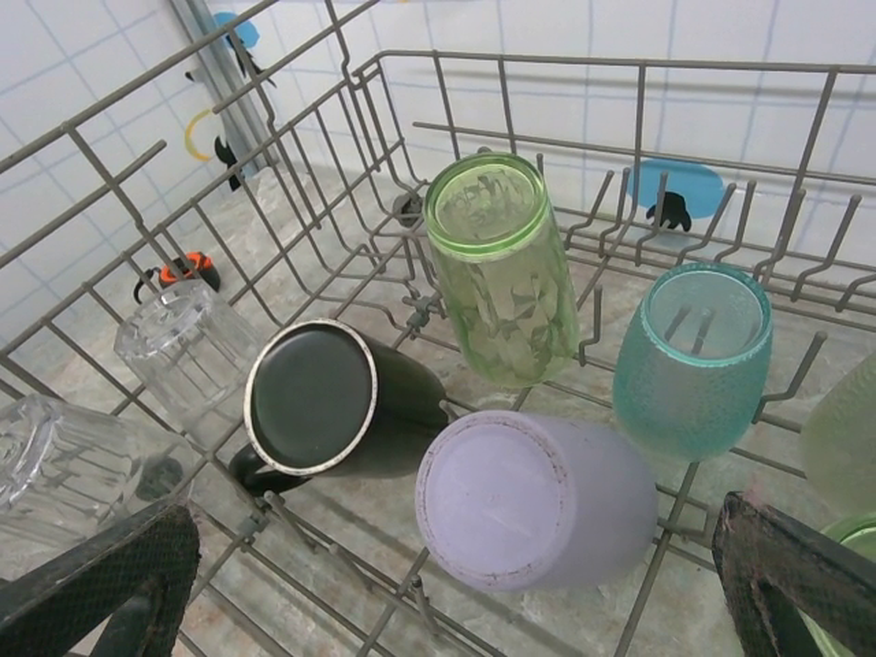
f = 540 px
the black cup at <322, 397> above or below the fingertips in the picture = above
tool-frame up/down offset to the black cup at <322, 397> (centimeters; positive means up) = -7.5
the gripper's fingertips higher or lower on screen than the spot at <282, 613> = higher
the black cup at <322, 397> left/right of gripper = left
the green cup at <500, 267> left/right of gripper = right
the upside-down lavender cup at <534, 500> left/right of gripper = right
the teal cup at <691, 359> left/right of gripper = right
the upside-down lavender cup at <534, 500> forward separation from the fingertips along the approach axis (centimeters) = 6.3
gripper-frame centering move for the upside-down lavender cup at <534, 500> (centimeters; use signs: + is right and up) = [2.7, -5.4]
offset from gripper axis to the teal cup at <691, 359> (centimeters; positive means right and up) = [10.1, -3.7]
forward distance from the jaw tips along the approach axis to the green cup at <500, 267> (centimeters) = 16.5
